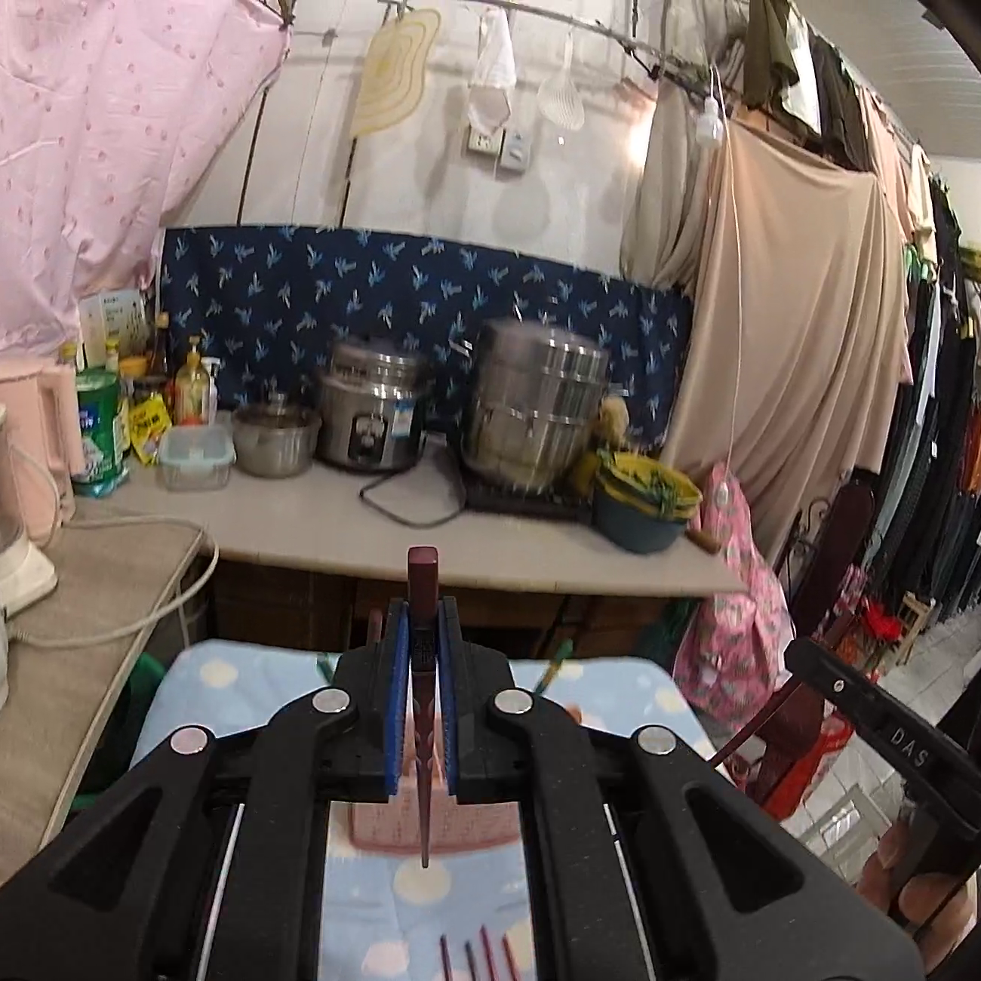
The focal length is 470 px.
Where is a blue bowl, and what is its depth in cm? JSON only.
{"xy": [637, 519], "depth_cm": 83.3}
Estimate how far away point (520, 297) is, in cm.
109.6
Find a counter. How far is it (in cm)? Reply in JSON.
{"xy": [533, 544], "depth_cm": 84.3}
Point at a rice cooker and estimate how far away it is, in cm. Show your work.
Location: (372, 414)
Edges: (367, 473), (372, 346)
Size in the image = √((372 − 367)² + (473 − 346)²) = 127 px
True size ≈ 25.9 cm
Distance from the camera = focal length × true size / size in the image = 470 × 25.9 / 127 = 95.9 cm
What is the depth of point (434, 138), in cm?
99.5
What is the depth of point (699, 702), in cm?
93.7
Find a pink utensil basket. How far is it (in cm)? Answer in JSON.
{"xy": [392, 825], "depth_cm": 30.2}
